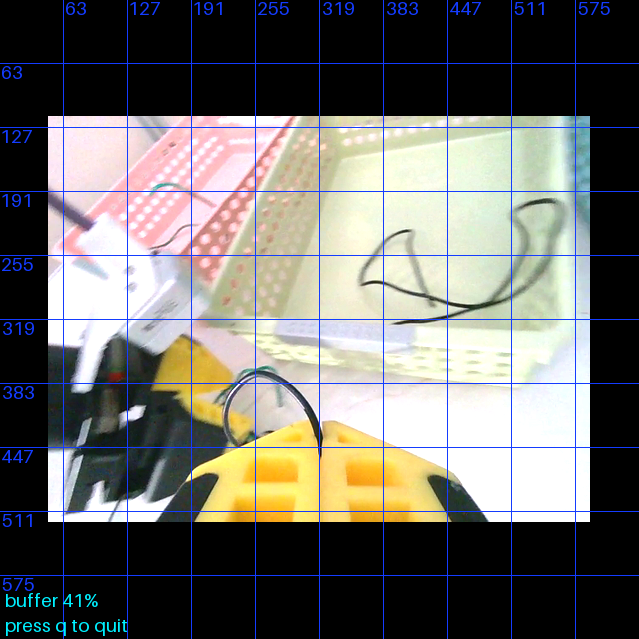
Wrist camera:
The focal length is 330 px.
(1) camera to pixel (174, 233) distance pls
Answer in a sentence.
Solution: The estimated depth of pixel (174, 233) from the camera is 449 mm.
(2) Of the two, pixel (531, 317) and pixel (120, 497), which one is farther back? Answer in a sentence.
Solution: Comparing pixel (120, 497) and pixel (531, 317), the more distant object is pixel (531, 317).
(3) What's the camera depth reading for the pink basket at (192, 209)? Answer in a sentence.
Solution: Looking through the camera, the pink basket at (192, 209) is about 466 mm away.
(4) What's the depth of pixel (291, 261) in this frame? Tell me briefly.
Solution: The photo places pixel (291, 261) at a depth of 313 mm.
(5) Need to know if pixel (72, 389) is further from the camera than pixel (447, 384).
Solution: No.
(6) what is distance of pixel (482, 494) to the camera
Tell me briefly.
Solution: Pixel (482, 494) lies at roughly 184 mm from the camera.
